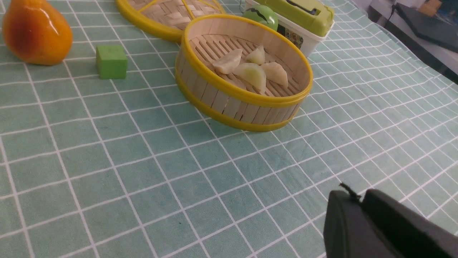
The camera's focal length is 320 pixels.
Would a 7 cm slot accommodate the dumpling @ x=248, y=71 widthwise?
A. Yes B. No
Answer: A
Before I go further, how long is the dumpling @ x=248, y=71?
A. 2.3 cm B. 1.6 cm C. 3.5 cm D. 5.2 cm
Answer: D
